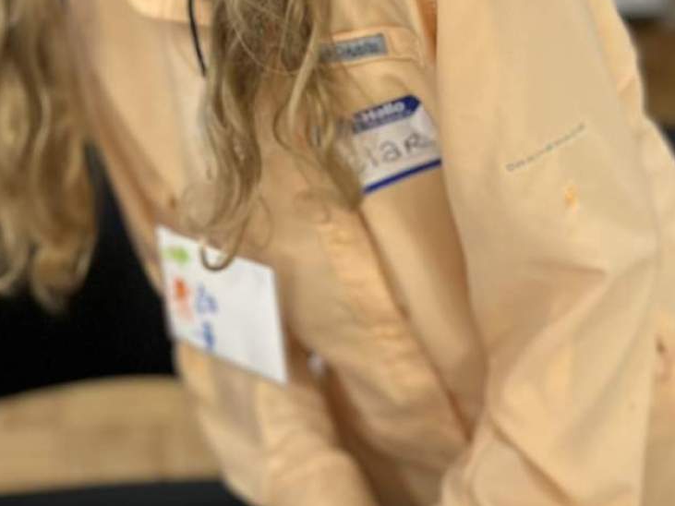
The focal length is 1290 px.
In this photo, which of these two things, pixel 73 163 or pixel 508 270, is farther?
pixel 73 163

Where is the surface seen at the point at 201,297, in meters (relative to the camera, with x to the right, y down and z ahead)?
(-0.10, 0.03, 0.99)

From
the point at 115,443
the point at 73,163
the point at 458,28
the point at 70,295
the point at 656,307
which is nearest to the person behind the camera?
the point at 458,28

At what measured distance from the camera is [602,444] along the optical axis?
82 cm

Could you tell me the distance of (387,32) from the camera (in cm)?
76

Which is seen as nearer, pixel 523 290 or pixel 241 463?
pixel 523 290

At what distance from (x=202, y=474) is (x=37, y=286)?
1.19 m

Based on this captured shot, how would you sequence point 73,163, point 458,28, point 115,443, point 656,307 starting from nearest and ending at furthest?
point 458,28, point 656,307, point 73,163, point 115,443

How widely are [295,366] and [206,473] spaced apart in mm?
1222

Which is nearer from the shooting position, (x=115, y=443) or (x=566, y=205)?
(x=566, y=205)

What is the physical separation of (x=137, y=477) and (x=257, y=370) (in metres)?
1.27

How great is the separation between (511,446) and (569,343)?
0.29 ft

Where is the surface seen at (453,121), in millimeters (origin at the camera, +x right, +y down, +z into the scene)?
(65, -74, 725)

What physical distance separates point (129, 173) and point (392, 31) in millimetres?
356

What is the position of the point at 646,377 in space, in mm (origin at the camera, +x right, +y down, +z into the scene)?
(199, 80, 833)

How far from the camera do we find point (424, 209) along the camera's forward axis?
0.86 meters

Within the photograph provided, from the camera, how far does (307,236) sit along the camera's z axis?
0.89 metres

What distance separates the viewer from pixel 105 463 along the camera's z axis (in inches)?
89.0

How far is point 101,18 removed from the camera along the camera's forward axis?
0.94m

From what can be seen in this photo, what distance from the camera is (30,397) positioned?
2.39 metres

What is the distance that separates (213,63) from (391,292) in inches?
9.0

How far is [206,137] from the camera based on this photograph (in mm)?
821

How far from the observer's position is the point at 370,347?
94cm
